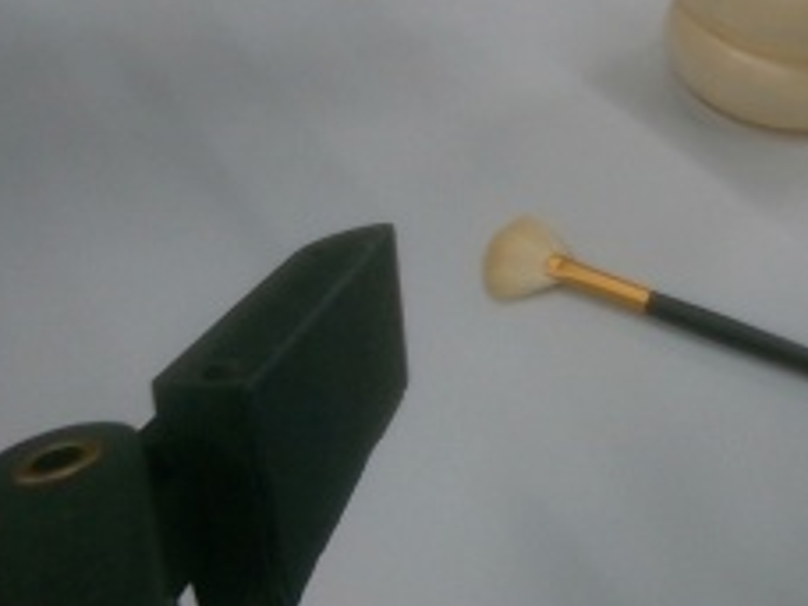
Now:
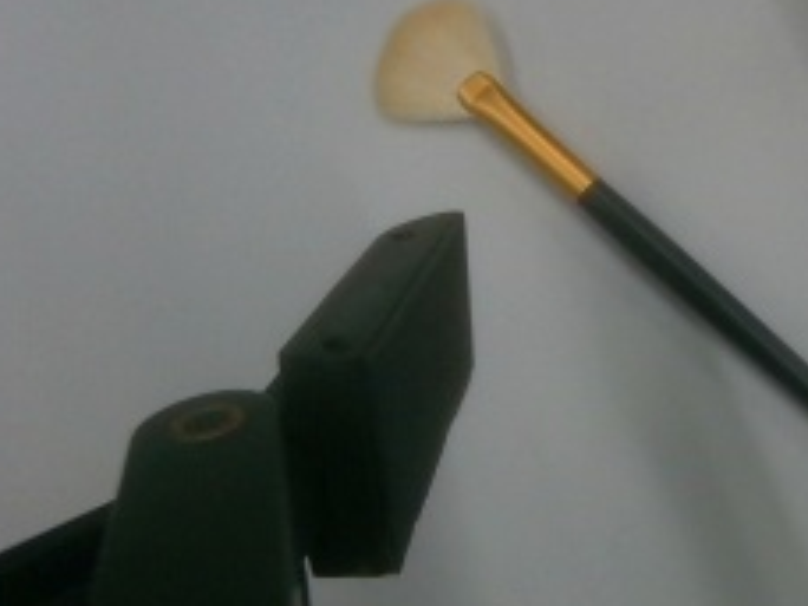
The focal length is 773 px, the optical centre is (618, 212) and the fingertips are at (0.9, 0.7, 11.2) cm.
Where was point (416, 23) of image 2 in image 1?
[504, 237]
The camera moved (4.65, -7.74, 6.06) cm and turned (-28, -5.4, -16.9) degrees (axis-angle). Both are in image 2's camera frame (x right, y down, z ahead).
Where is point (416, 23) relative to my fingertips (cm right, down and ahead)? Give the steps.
In image 1: (504, 237)
Lens distortion: small
Without the rotation = (504, 237) rotated by (28, 5.4, 16.9) degrees = (627, -189)
Disparity in y = -189 − 23 = -212 px
Pixels from centre = -189 − 212 = -401 px
Depth = (focal length × move down − pixels from centre × move ahead) / disparity = (773 × (-7.74) − (-401) × 6.06) / (-212) = (-5983.02 − (-2430.06)) / (-212) = -3552.96 / (-212) = 16.8 cm
Right of the camera = (x − centre x) × depth / focal length = (416 − 618) × 16.8 / 773 = -4.4 cm
Down from the camera = (y − centre y) × depth / focal length = (23 − 212) × 16.8 / 773 = -4.1 cm
From the fingertips = (right, down, depth) − fingertips = (-4.4, -4.1, 16.8) − (0.9, 0.7, 11.2) = (-5.3, -4.8, 5.6) cm
Between the fingers? no
